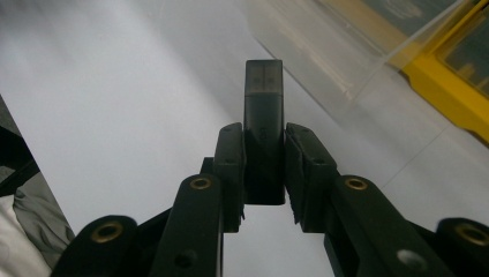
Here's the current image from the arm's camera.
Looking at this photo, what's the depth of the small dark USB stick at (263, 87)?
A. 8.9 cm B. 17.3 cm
A. 8.9 cm
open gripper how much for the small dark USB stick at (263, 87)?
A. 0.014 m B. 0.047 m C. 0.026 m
A. 0.014 m
